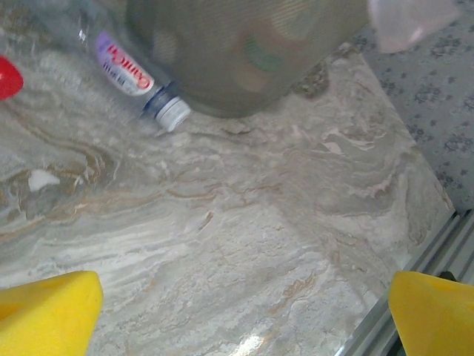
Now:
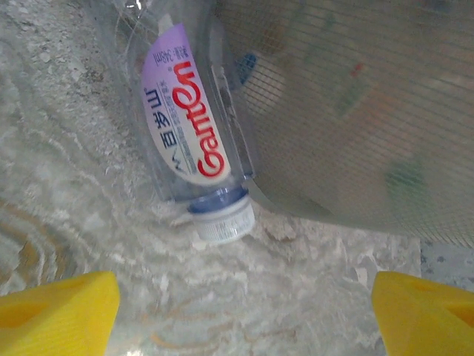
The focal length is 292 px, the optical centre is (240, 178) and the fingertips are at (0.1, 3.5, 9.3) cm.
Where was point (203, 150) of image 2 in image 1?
[136, 78]
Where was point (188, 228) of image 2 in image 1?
[166, 136]
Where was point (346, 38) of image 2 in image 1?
out of view
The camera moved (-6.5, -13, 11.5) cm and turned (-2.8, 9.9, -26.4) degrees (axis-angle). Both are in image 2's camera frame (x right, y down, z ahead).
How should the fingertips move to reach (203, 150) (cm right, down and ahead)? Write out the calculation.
Match in image 1: (136, 78)
Lens distortion: small
With the camera's turn undone = (136, 78) rotated by (2.8, -9.9, 26.4) degrees = (140, 4)
Shift in y = 4 − 150 = -146 px
Pixels from centre = 4 − 178 = -174 px
Depth = (focal length × move down − pixels from centre × move ahead) / shift = (292 × (-13) − (-174) × 11.5) / (-146) = (-3796 − (-2001)) / (-146) = -1795 / (-146) = 12.3 cm
Right of the camera = (x − centre x) × depth / focal length = (203 − 240) × 12.3 / 292 = -1.6 cm
Down from the camera = (y − centre y) × depth / focal length = (150 − 178) × 12.3 / 292 = -1.2 cm
Offset = (right, down, depth) − fingertips = (-1.6, -1.2, 12.3) − (0.1, 3.5, 9.3) = (-1.7, -4.7, 3.0) cm
Would the fingertips close on that exact spot? no
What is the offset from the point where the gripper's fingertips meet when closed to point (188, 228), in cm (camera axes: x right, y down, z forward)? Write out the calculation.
Match in image 1: (166, 136)
Lens distortion: small
With the camera's turn undone = (166, 136) rotated by (2.8, -9.9, 26.4) degrees = (142, 77)
Shift in y = 77 − 228 = -151 px
Pixels from centre = 77 − 178 = -101 px
Depth = (focal length × move down − pixels from centre × move ahead) / shift = (292 × (-13) − (-101) × 11.5) / (-151) = (-3796 − (-1161.5)) / (-151) = -2634.5 / (-151) = 17.4 cm
Right of the camera = (x − centre x) × depth / focal length = (188 − 240) × 17.4 / 292 = -3.1 cm
Down from the camera = (y − centre y) × depth / focal length = (228 − 178) × 17.4 / 292 = 3.0 cm
Offset = (right, down, depth) − fingertips = (-3.1, 3.0, 17.4) − (0.1, 3.5, 9.3) = (-3.2, -0.5, 8.1) cm
Would the fingertips close on that exact spot? no
